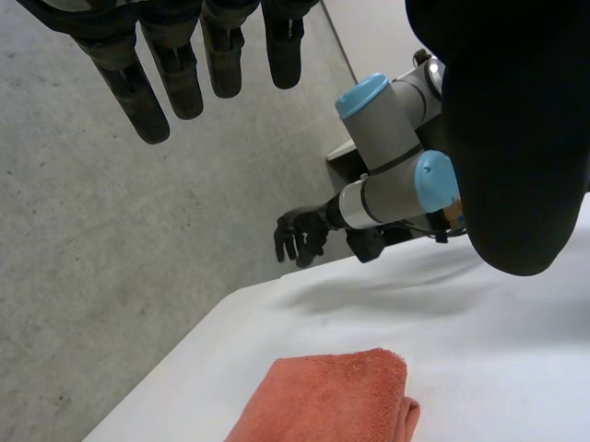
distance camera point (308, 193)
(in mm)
~1503 mm

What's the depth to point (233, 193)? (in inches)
~43.3 in

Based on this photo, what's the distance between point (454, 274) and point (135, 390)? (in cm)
~59.7 cm

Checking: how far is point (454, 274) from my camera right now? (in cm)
~51.9 cm

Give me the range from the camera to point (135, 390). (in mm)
~667 mm

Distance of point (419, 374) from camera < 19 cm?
no

